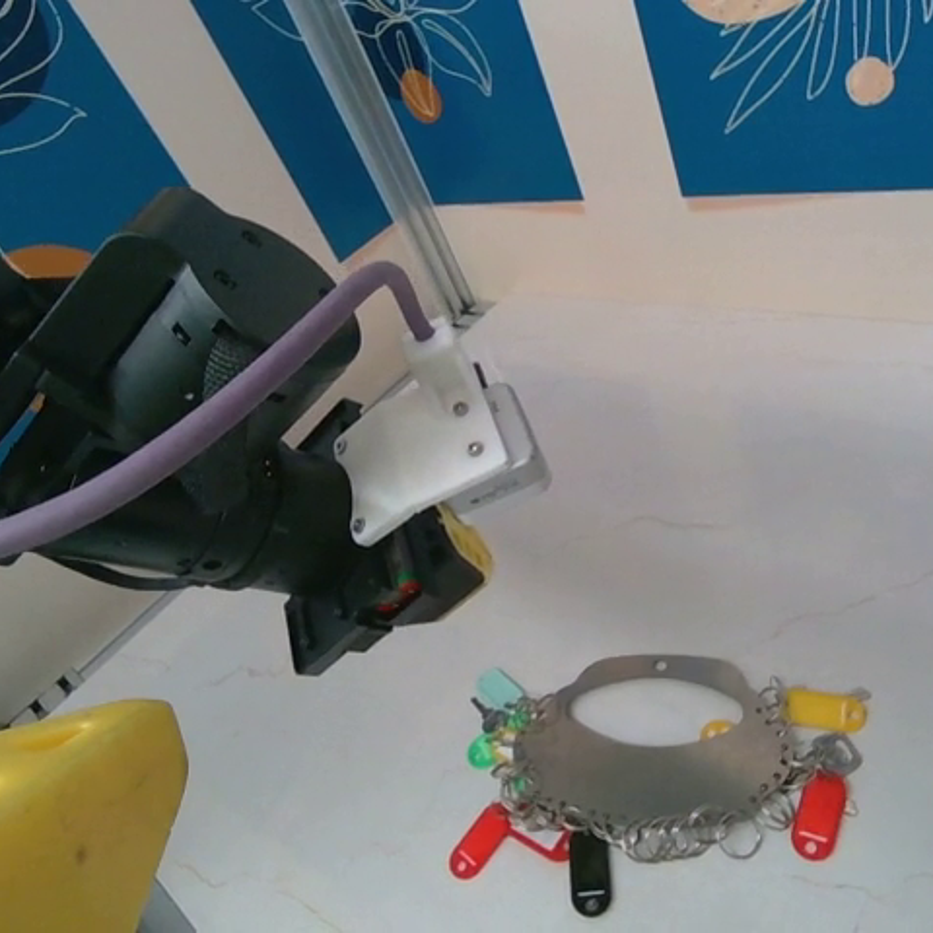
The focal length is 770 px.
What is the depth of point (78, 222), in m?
0.720
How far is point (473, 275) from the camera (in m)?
1.042
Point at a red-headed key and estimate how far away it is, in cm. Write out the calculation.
Position in the image: (490, 827)
Opposite edges: (455, 875), (505, 811)
Span in pixels = √((505 − 455)² + (875 − 811)²) = 81 px
Actual span ≈ 4.6 cm
Distance = focal length × actual span ÷ span in pixels = 770 × 4.6 ÷ 81 = 43.7 cm
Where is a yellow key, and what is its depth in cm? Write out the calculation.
Position in the image: (811, 708)
Opposite edges: (788, 706), (865, 715)
Span in pixels = √((865 − 788)² + (715 − 706)²) = 78 px
Actual span ≈ 4.3 cm
Distance = focal length × actual span ÷ span in pixels = 770 × 4.3 ÷ 78 = 42.4 cm
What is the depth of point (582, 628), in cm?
55.8
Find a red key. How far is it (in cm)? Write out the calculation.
Position in the image: (823, 801)
Opposite edges: (807, 857), (831, 775)
Span in pixels = √((831 − 807)² + (857 − 775)²) = 85 px
Actual span ≈ 4.5 cm
Distance = focal length × actual span ÷ span in pixels = 770 × 4.5 ÷ 85 = 40.8 cm
